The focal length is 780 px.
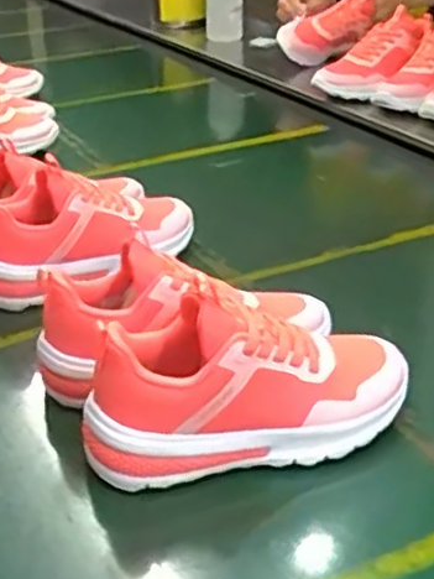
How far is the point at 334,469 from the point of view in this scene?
1.846 ft

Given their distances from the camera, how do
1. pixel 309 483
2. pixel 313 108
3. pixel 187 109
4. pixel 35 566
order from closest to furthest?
pixel 35 566 < pixel 309 483 < pixel 313 108 < pixel 187 109

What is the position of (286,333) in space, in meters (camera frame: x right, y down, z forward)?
(0.049, 0.031, 0.572)

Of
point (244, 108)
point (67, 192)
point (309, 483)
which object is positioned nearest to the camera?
point (309, 483)

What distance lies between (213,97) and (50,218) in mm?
865

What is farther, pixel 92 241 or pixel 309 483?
pixel 92 241

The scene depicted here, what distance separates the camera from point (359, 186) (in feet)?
3.96

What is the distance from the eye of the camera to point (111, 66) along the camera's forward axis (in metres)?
1.94

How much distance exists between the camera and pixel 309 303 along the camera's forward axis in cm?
67.1

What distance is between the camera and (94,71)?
2.03 meters

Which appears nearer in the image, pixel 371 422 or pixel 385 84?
pixel 371 422

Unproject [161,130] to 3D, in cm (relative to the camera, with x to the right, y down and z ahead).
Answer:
(-14.6, -42.0, 203.8)

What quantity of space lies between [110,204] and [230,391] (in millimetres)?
317

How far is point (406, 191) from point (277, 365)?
653 millimetres

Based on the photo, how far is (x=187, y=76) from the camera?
158.0cm

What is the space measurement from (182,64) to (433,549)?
1.27 m

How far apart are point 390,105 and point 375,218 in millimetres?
169

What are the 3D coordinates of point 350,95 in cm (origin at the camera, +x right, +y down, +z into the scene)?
(20.1, -29.3, 118.1)

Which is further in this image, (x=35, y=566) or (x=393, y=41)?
(x=393, y=41)

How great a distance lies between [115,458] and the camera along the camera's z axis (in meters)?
0.53

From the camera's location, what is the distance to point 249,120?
4.812 ft

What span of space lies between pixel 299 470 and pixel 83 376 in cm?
17.2

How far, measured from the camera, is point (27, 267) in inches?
28.44
